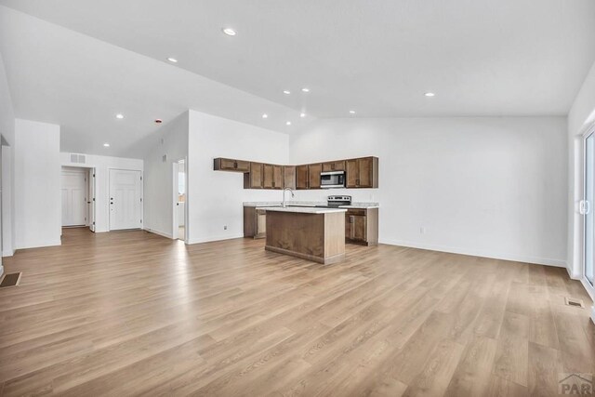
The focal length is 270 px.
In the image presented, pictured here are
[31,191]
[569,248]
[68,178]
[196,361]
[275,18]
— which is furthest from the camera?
[68,178]

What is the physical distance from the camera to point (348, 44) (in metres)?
2.89

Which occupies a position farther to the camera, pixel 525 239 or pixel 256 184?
pixel 256 184

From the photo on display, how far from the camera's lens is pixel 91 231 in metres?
8.70

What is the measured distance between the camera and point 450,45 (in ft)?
8.57

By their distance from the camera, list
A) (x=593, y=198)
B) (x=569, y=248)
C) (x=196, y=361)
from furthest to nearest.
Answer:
(x=569, y=248) > (x=593, y=198) > (x=196, y=361)

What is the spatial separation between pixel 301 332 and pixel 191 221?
4.76 m

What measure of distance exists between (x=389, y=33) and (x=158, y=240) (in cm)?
689

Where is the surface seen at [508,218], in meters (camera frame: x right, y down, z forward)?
(3.81, 0.37, 4.89)

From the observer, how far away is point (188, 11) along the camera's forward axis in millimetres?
2709

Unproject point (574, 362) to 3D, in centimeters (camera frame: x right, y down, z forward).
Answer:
(199, 118, 195)

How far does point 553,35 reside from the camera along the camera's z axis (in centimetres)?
224

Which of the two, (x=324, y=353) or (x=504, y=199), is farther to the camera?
(x=504, y=199)

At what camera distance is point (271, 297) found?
3.09 metres

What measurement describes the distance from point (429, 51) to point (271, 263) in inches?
145

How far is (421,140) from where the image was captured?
5934 millimetres

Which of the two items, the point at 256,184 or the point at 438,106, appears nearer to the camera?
the point at 438,106

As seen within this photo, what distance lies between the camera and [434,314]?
8.80 ft

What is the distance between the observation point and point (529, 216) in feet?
15.4

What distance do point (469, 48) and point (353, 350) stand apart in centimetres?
295

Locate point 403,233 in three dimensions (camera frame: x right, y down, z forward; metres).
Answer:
(2.44, 0.81, 6.19)

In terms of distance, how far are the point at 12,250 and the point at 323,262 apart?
598 centimetres

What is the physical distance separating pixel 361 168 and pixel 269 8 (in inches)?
187
